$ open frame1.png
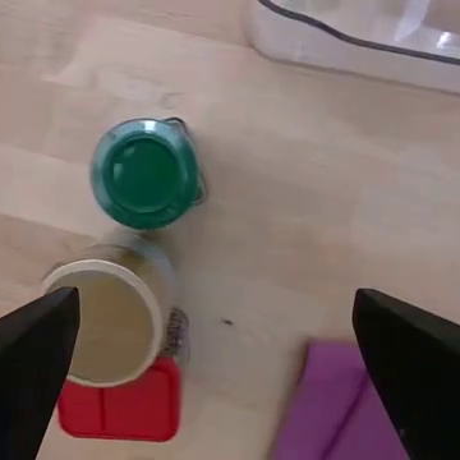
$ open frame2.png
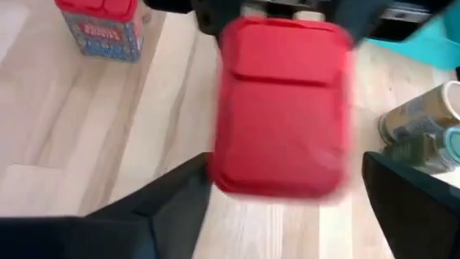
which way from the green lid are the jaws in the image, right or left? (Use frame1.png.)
right
